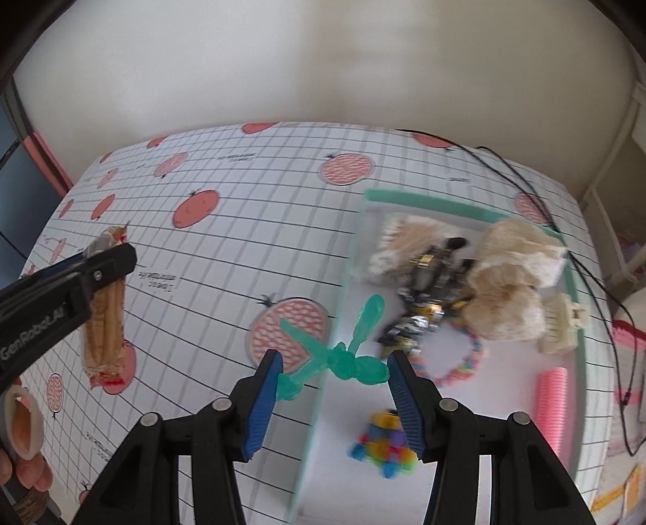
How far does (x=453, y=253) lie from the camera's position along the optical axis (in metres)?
0.18

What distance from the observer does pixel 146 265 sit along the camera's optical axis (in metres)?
0.26

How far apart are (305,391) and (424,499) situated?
0.425 feet

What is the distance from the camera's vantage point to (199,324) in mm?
215

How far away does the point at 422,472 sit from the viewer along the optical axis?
0.13 meters

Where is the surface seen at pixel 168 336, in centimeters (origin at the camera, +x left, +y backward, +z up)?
(15.2, -21.1, -6.7)

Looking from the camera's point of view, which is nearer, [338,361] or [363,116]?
[338,361]

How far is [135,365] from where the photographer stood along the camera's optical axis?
196mm

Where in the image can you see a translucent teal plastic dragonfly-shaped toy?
[344, 361]

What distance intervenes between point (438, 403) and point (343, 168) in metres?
0.29

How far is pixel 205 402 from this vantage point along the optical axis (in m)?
0.17

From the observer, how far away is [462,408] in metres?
0.07

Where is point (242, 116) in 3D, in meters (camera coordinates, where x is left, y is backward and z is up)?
(0.175, -0.478, 0.320)

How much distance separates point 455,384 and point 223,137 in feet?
1.61

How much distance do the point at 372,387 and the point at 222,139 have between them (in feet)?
1.47

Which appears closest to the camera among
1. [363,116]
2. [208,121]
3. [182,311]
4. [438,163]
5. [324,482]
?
[324,482]

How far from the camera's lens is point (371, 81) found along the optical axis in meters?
0.35

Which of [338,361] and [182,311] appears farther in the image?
[182,311]
